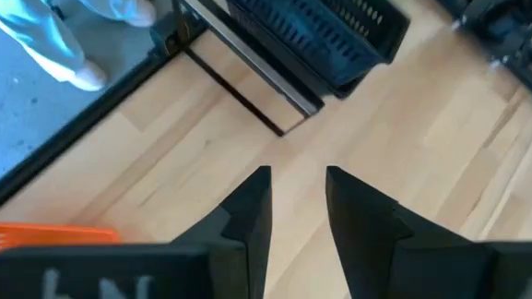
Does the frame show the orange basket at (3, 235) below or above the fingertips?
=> below
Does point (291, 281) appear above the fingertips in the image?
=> no
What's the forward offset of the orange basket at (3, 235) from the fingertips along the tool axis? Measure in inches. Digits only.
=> 7.1
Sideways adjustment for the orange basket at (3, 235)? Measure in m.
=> left 0.325
